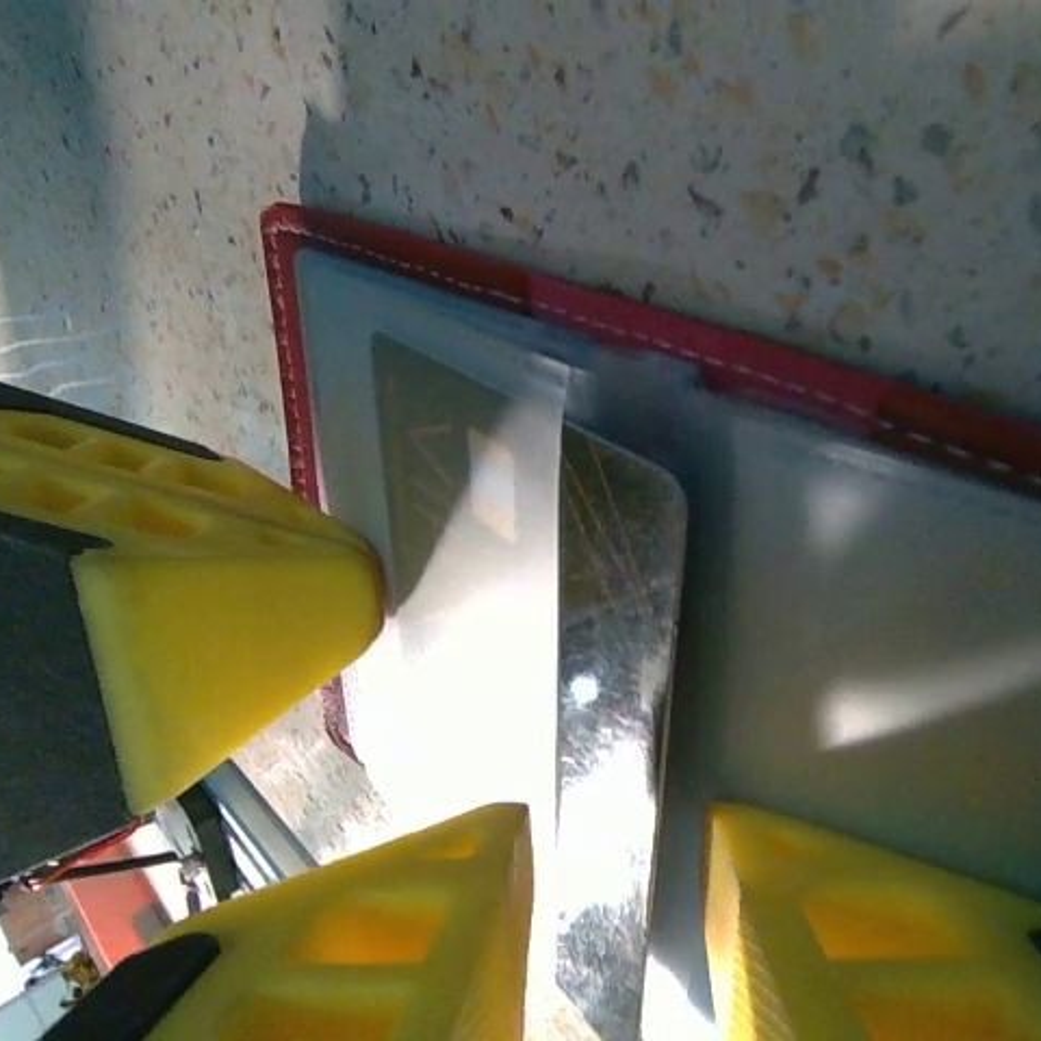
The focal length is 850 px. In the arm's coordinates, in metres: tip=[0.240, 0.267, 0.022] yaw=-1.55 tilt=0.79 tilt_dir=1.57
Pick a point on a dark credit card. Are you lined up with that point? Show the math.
Dark credit card: at (617, 606)
Spot straight below the gripper: (655, 815)
Error right in the image ≈ -0.005 m
Error up in the image ≈ 0.025 m
Image right, in the arm's axes = (cos(yaw), sin(yaw)) = (cos(-1.55), sin(-1.55)) = (0.021, -1.000)
Image up, in the arm's axes = (-sin(yaw), cos(yaw)) = (1.000, 0.021)
Move = error right · image right + error up · image up = -0.005 · (0.021, -1.000) + 0.025 · (1.000, 0.021) = (0.025, 0.006) m
Goal = tip + move = (0.240, 0.267) + (0.025, 0.006) = (0.265, 0.273) m
Distance to move = √(0.025² + 0.006²) = 0.026 m
Lined up (within 0.02 m)? 0.026 ≥ 0.02, so no
